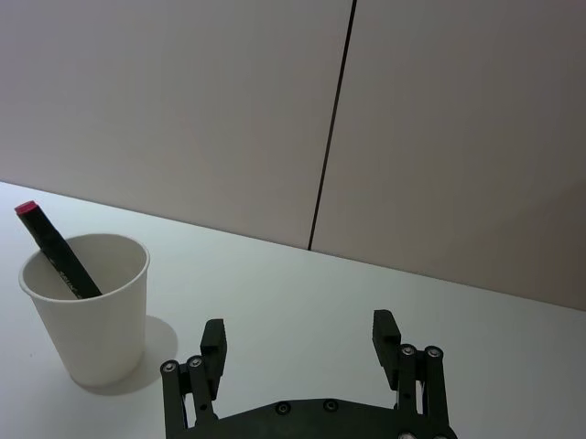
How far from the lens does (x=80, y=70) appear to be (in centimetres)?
52.7

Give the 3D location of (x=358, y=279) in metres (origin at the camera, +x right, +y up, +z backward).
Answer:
(0.100, -0.094, -0.563)

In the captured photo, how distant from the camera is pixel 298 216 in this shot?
586 mm

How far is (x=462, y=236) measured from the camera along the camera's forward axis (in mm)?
554

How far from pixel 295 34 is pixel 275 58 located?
3.9cm

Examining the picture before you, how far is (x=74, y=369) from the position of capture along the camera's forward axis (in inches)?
13.36

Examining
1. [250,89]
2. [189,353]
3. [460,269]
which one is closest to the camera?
[189,353]

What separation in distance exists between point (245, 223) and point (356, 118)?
24.9cm

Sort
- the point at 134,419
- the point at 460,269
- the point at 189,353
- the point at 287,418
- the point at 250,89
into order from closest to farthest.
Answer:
the point at 287,418, the point at 134,419, the point at 189,353, the point at 250,89, the point at 460,269

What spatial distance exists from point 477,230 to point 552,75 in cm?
22.4

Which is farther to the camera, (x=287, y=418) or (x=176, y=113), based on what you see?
(x=176, y=113)

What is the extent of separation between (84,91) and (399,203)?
1.666 feet

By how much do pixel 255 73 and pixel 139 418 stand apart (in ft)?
1.403

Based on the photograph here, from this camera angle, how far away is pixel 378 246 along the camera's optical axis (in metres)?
0.587

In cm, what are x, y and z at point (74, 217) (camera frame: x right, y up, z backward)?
(-36.3, 0.4, -58.8)

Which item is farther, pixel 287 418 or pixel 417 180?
pixel 417 180

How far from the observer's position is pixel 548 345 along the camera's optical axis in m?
0.519

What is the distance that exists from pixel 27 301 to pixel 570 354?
0.727 metres

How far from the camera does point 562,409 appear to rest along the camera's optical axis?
0.435 meters

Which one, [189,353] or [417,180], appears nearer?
[189,353]

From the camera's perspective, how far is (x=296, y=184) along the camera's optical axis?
0.559m

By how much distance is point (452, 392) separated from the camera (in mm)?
427

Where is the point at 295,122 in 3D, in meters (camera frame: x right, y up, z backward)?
(0.001, 0.139, -0.514)
